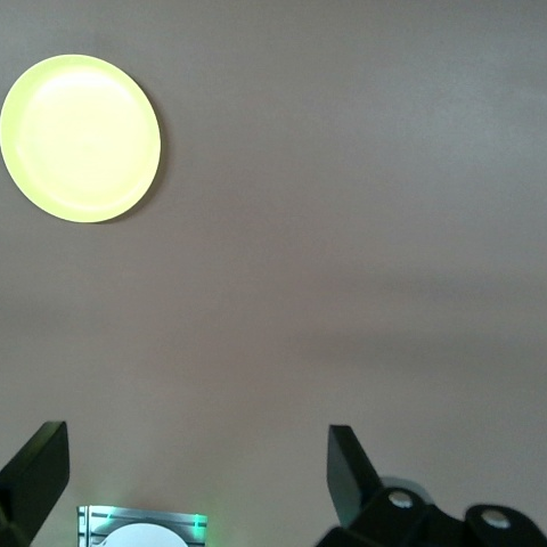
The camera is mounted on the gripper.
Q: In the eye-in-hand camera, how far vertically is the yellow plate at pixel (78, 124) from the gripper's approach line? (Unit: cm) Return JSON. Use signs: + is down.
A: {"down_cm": -19.3}
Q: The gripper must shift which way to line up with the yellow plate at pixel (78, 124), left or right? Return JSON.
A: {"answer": "left"}
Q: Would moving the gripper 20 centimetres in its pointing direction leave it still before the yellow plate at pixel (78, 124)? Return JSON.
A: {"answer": true}
